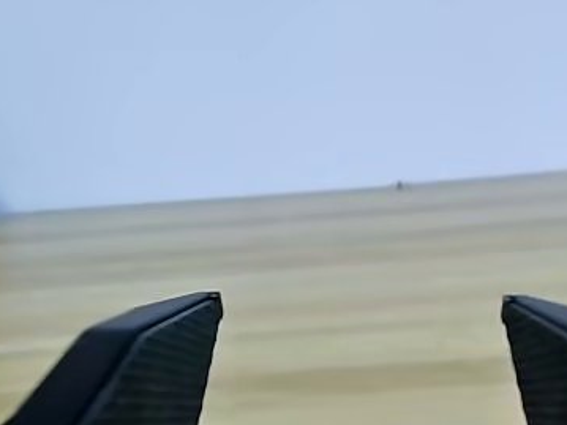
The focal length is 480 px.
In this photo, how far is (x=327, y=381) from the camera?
312 millimetres

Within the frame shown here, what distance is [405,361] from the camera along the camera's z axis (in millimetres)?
323

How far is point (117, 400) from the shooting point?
2.49 inches

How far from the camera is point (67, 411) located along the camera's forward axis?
5.9 cm

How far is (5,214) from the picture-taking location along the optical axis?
0.834 m

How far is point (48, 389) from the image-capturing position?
6.3 cm

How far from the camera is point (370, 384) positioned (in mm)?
303
